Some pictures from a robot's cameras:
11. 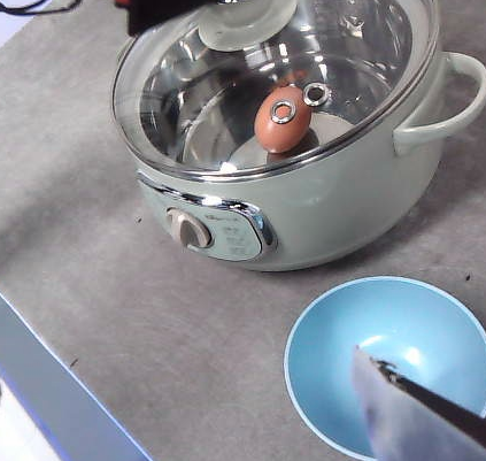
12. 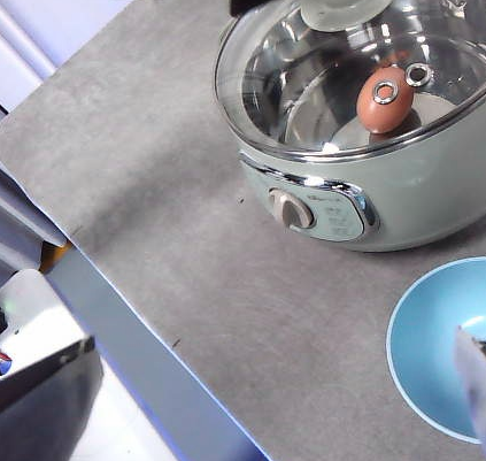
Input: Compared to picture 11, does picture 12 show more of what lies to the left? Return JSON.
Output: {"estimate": "yes"}
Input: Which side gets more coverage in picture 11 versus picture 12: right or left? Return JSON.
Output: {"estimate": "right"}
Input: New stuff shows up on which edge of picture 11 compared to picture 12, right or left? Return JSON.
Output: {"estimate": "right"}
